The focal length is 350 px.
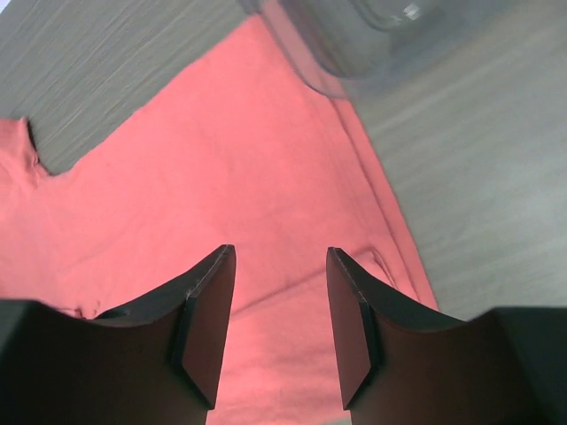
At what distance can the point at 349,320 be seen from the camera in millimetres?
94

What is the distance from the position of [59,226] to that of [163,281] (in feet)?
0.600

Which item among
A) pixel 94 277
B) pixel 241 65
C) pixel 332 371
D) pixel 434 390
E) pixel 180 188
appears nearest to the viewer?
pixel 434 390

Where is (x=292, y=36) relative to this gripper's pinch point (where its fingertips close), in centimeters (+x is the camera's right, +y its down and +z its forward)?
(0.8, -13.3, 7.6)

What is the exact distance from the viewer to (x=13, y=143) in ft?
1.559

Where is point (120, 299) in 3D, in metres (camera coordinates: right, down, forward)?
(-0.195, 0.104, 0.408)

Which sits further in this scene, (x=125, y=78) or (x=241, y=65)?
(x=125, y=78)

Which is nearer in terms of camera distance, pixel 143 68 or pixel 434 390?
pixel 434 390

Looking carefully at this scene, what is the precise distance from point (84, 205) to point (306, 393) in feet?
1.112

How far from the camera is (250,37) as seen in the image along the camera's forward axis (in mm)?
330

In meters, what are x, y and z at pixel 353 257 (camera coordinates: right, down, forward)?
(0.059, 0.039, 0.297)

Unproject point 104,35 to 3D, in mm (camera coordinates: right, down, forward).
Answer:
(-215, -209, 407)

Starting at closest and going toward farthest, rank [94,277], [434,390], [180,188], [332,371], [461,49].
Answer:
[434,390], [461,49], [332,371], [180,188], [94,277]

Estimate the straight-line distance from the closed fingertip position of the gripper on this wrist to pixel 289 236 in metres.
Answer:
0.171

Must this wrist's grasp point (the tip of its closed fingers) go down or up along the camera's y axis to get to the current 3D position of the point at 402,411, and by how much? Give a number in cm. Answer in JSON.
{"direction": "down", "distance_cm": 1.8}

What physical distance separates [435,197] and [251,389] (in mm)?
250

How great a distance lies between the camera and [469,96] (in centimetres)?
25.9

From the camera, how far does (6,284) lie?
499 mm

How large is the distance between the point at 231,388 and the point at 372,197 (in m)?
0.237

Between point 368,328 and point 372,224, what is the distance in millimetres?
222

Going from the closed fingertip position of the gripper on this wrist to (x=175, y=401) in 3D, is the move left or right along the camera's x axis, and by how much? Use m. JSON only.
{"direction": "left", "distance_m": 0.021}

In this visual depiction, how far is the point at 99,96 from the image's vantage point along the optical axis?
1.355ft

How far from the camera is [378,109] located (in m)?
0.285

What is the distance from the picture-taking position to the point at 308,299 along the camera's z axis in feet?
1.031

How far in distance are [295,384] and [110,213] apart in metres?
0.284

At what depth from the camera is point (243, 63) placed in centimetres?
33.4
